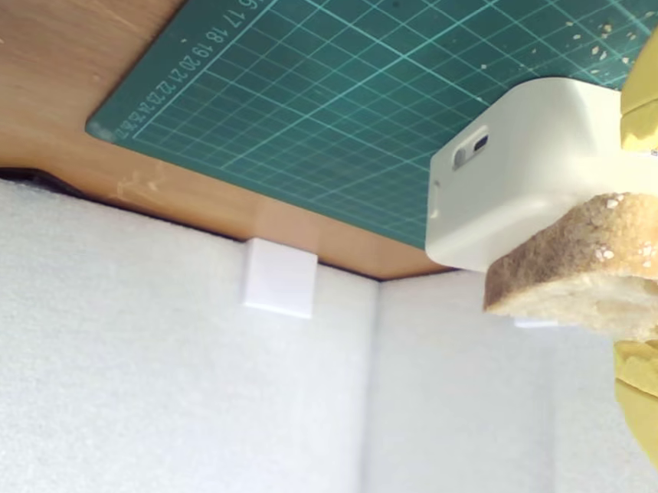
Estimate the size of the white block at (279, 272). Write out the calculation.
Actual span ≈ 6.3 cm
Endpoints: (272, 311), (285, 245)
Span in pixels = √((285 - 272)² + (311 - 245)²) = 67 px
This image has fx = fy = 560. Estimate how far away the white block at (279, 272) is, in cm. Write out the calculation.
Depth = focal length × actual span / span in pixels = 560 × 6.3 / 67 = 52.7 cm
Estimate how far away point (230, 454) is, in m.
0.48
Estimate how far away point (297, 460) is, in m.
0.52
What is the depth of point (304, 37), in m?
0.23
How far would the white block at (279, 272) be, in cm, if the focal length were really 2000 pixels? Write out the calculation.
Depth = focal length × actual span / span in pixels = 2000 × 6.3 / 67 = 188.1 cm
